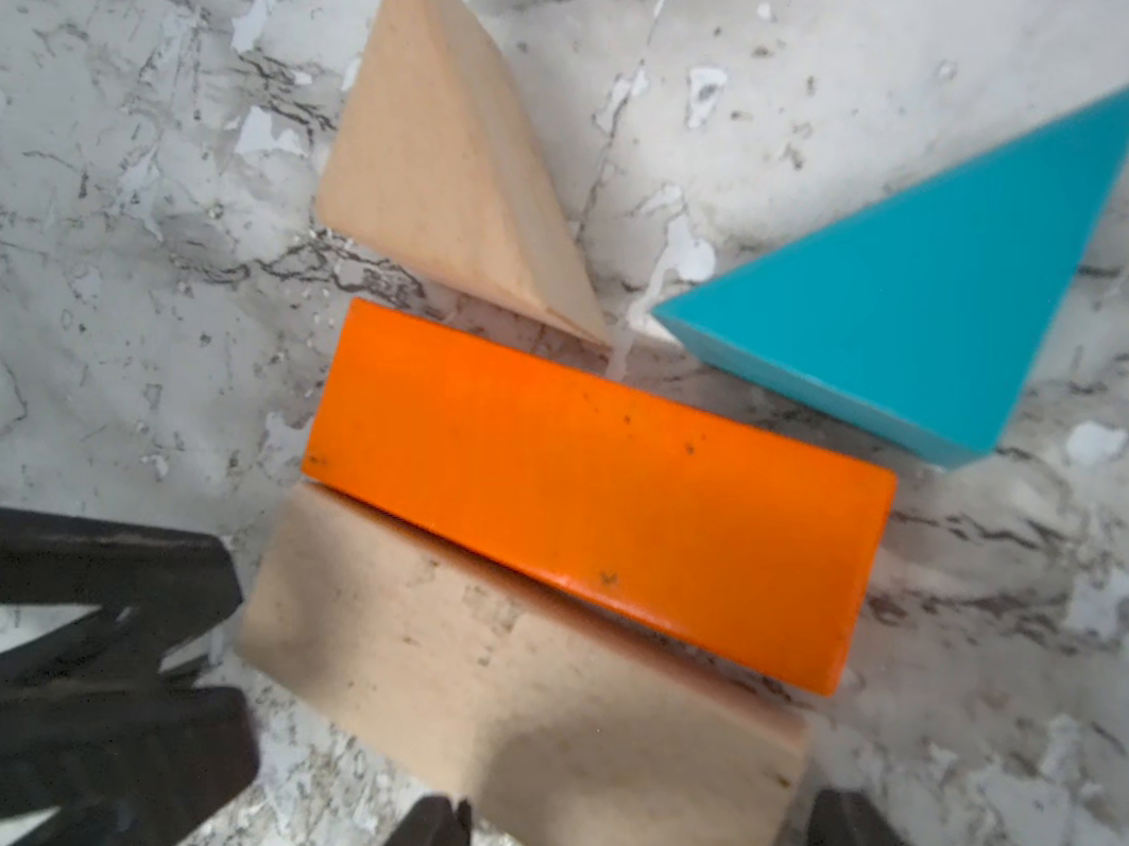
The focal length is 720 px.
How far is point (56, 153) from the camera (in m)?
0.156
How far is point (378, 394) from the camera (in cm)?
10.9
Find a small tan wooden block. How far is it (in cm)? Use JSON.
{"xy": [611, 752], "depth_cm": 9.3}
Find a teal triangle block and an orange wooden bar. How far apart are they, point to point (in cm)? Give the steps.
Teal triangle block: pixel (887, 318), depth ≈ 7.6 cm
Orange wooden bar: pixel (682, 517), depth ≈ 9.3 cm
Offset in the image plane ≈ 2.9 cm
Depth offset = 9.3 - 7.6 = 1.7 cm
Distance = √(offset in the image plane² + depth offset²) = √(2.9² + 1.7²) = 3.4 cm
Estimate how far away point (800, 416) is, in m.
0.104
